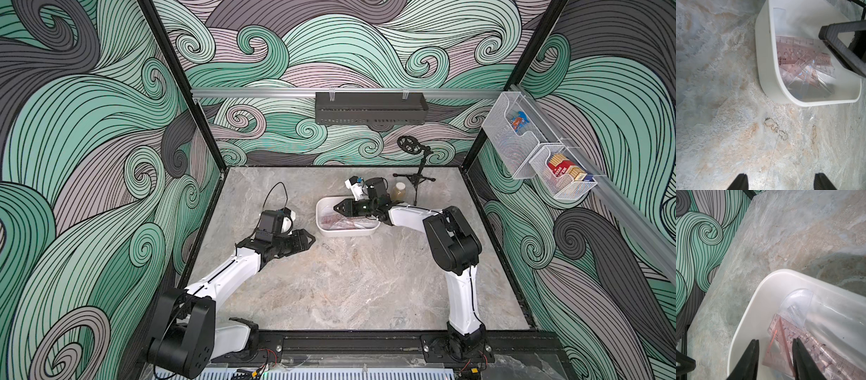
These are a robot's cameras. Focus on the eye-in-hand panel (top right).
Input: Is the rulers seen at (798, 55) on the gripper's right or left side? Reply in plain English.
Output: Horizontally, the rulers seen at (798, 55) is offset from the gripper to the right.
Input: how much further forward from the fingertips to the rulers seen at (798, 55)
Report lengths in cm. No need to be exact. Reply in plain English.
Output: The rulers seen at (798, 55) lies ahead of the gripper tips, along the gripper axis, by 20 centimetres.
